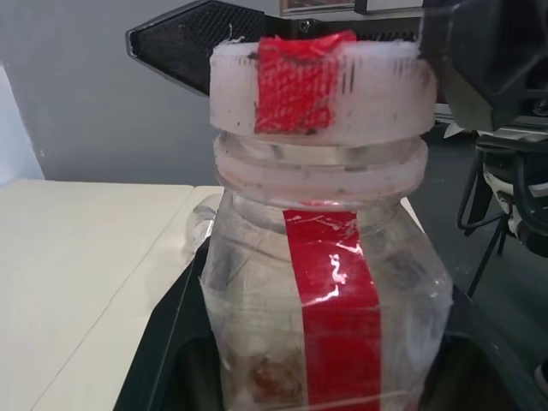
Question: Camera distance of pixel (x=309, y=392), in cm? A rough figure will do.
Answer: ~6 cm

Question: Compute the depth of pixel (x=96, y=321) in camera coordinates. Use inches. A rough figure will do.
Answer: ~14 in

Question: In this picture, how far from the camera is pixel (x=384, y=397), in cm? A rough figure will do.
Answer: ~6 cm

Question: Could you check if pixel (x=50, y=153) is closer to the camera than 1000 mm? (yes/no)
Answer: yes

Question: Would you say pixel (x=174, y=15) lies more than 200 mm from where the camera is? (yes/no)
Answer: no

